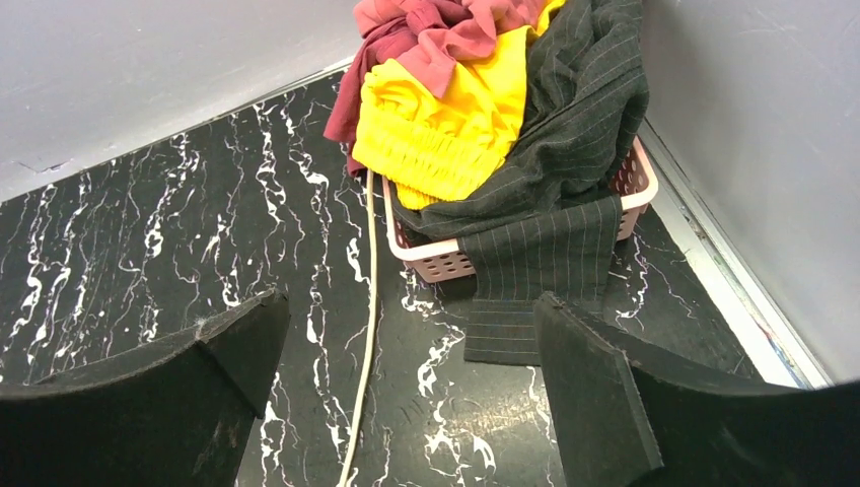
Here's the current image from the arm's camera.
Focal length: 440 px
Best lateral move for the gripper to line up with the charcoal garment at x=542, y=202: right.
Increasing the gripper's distance from the yellow garment at x=434, y=142 requires a lateral move to the left.
The correct sideways move for the gripper to line up with the basket at x=437, y=259 is to the right.
